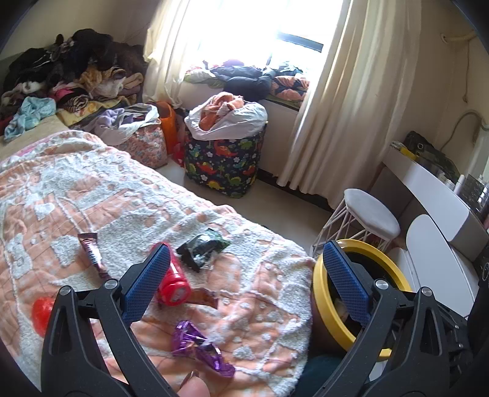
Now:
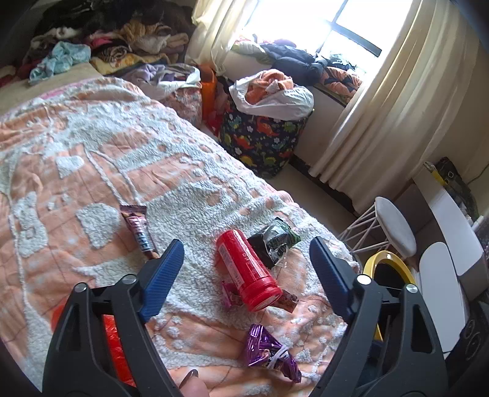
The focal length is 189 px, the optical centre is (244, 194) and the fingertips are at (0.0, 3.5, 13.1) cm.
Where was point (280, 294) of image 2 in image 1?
[187, 288]
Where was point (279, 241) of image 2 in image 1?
[206, 248]
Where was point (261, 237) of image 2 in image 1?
[185, 246]
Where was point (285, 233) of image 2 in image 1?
[210, 240]
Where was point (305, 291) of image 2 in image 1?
[240, 291]
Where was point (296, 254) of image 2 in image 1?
[228, 258]
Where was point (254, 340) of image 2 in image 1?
[179, 332]
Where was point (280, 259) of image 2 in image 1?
[207, 262]
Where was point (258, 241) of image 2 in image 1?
[184, 249]
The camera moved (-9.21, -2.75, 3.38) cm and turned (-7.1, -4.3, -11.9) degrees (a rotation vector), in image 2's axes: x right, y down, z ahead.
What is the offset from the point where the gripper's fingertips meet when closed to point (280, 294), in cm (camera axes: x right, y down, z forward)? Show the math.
Same point in image 1: (187, 288)
Lens distortion: too large to triangulate
Depth by eye ≈ 14.8 cm
Right of the camera ≈ 3.2 cm
Down from the camera ≈ 8.9 cm
From the fingertips = (right, down, depth) − fingertips = (3.2, 8.9, 14.8) − (0.0, 3.5, 13.1) = (3.2, 5.4, 1.7) cm
Is that point where the fingertips would close? no
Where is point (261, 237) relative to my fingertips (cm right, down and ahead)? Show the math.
Same point in image 1: (185, 246)
Lens distortion: too large to triangulate
Depth by eye ≈ 22.5 cm
Right of the camera = (x − centre x) × depth ÷ focal length = (261 − 244) × 22.5 ÷ 189 = 2.0 cm
Down from the camera = (y − centre y) × depth ÷ focal length = (237 − 194) × 22.5 ÷ 189 = 5.1 cm
From the fingertips = (right, down, depth) − fingertips = (2.0, 5.1, 22.5) − (0.0, 3.5, 13.1) = (2.0, 1.6, 9.4) cm
Is that point where the fingertips would close? no
